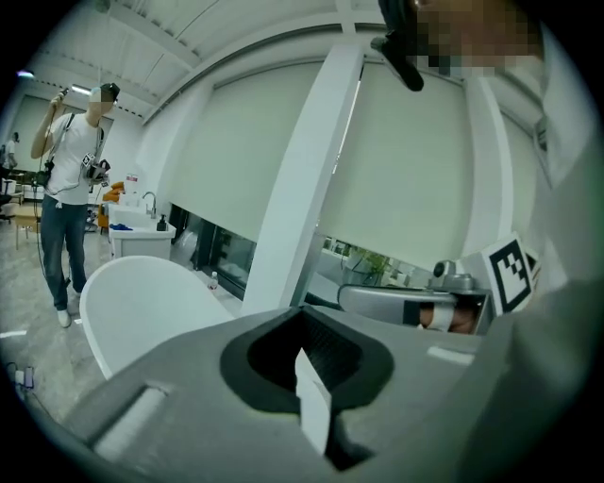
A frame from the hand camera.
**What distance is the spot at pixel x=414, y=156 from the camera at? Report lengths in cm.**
The camera is 57.4 cm from the spot at pixel x=414, y=156.

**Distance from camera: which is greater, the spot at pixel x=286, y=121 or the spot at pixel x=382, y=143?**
The spot at pixel x=286, y=121, it's more distant.

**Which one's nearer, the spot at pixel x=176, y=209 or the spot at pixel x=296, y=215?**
The spot at pixel x=296, y=215, by the look of it.

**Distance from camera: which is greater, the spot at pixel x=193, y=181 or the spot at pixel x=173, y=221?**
I'd go with the spot at pixel x=173, y=221.

